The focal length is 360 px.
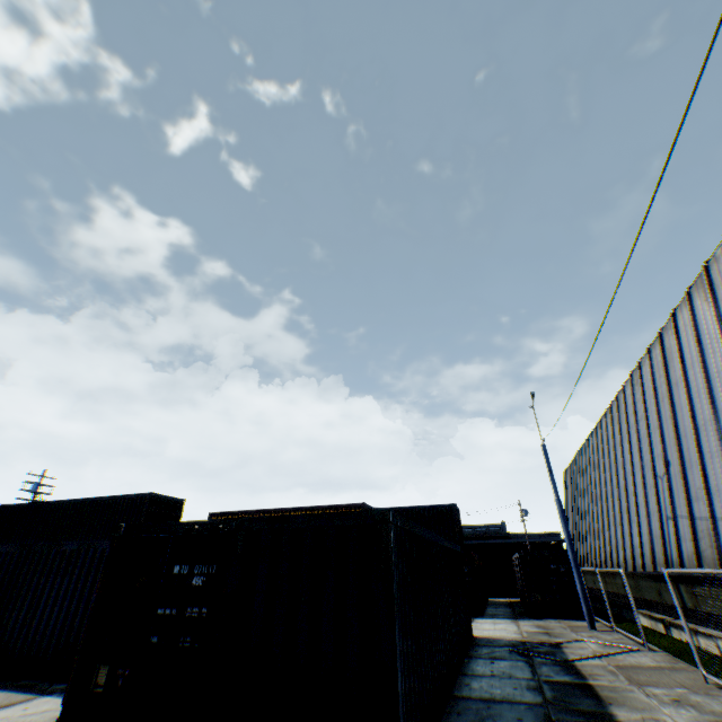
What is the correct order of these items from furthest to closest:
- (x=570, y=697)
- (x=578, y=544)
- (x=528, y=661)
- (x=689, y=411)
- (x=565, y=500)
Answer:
(x=565, y=500) > (x=578, y=544) > (x=689, y=411) > (x=528, y=661) > (x=570, y=697)

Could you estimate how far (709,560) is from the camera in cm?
1176

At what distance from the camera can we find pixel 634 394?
1914cm

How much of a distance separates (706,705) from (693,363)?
1077 centimetres

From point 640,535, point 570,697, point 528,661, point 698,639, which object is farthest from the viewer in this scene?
point 640,535

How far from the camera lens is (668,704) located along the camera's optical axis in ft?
22.2

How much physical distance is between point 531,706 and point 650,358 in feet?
53.4

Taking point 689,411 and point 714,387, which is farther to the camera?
point 689,411

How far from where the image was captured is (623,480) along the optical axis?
20.0 meters

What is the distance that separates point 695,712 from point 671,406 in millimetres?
11561

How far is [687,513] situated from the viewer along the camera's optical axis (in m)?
13.0

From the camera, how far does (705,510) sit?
12062 millimetres

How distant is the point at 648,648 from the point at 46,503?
3001cm

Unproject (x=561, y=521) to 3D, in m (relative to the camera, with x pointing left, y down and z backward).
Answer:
(-9.36, 7.51, -16.88)

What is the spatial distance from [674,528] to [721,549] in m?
3.16

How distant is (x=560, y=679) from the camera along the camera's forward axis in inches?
327

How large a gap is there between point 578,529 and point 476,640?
78.9ft

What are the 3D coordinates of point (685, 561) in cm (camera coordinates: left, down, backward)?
(-1191, 735, -1326)

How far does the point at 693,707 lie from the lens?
6.59 m

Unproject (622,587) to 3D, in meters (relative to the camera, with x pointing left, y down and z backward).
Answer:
(-14.75, 12.78, -20.39)

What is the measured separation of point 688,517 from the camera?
12930 mm

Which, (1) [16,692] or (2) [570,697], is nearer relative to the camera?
(2) [570,697]
